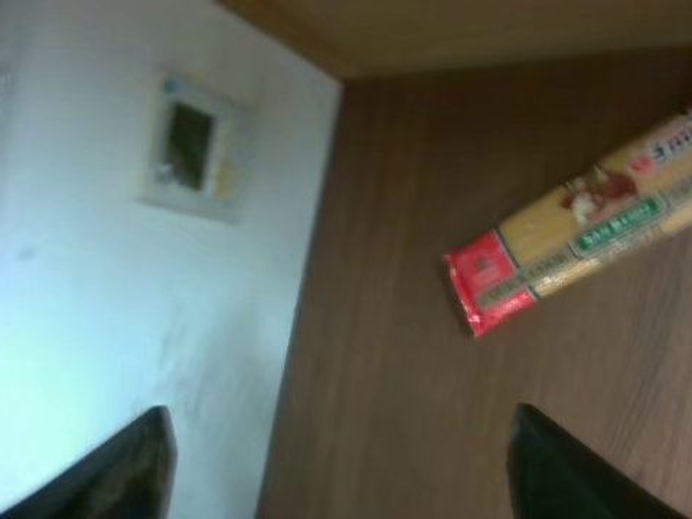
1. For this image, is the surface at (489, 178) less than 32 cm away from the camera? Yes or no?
no
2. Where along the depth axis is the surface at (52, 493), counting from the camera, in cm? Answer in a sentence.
The image puts the surface at (52, 493) at a depth of 6.2 cm.
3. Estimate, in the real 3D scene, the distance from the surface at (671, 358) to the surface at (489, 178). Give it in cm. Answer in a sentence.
The estimated distance from the surface at (489, 178) to the surface at (671, 358) is 23.7 cm.
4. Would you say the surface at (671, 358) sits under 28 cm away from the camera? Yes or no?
no
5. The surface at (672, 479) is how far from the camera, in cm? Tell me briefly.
The depth of the surface at (672, 479) is 37.9 cm.
